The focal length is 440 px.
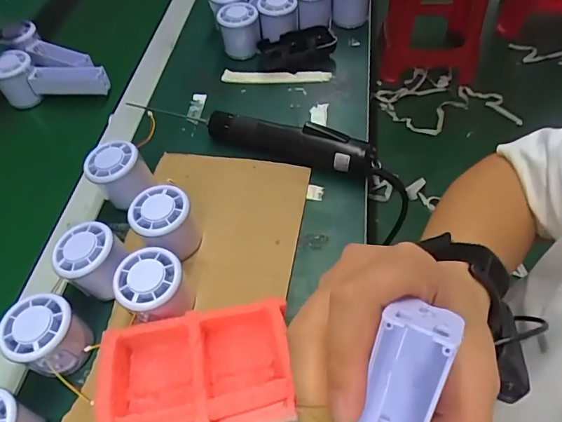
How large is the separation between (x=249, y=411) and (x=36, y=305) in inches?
7.79

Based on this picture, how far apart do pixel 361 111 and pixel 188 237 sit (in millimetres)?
284

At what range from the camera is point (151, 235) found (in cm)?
39.0

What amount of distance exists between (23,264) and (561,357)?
784 mm

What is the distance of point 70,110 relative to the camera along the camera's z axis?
0.605 m

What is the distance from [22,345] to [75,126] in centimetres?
38.0

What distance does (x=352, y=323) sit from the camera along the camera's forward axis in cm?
15.4

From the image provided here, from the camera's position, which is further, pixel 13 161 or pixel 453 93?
pixel 453 93

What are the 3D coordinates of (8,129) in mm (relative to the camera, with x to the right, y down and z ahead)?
(-384, -115, 612)

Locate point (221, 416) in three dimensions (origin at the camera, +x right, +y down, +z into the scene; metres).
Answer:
(-0.043, 0.148, 0.314)

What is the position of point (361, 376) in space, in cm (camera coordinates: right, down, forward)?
(2.8, 5.7, 15.0)

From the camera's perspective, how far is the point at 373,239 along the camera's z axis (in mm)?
1309

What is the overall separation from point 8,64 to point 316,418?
0.594 metres

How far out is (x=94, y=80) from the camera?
56.0cm

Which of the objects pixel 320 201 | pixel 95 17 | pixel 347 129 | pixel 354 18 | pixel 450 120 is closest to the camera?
pixel 320 201

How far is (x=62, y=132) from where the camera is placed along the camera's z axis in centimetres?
63.6

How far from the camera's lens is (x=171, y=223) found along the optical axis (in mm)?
393

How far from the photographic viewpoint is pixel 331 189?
0.477 metres

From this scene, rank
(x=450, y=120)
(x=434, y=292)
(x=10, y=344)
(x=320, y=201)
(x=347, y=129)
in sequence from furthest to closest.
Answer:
(x=450, y=120) > (x=347, y=129) > (x=320, y=201) > (x=10, y=344) > (x=434, y=292)

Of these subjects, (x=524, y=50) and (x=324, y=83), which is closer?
(x=324, y=83)

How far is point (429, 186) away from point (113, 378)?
1.394 meters

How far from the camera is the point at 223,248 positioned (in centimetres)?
44.1

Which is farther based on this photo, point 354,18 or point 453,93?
point 453,93
